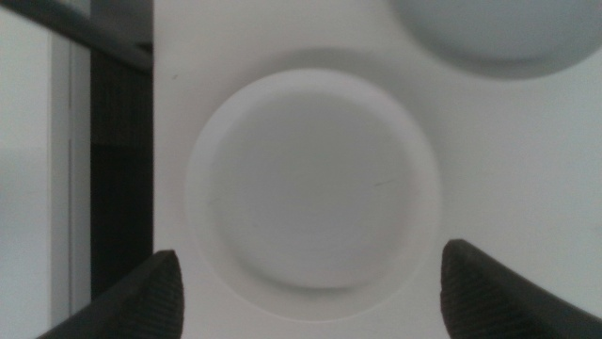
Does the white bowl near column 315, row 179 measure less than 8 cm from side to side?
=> no
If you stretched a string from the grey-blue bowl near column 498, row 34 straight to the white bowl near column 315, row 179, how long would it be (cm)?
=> 17.6
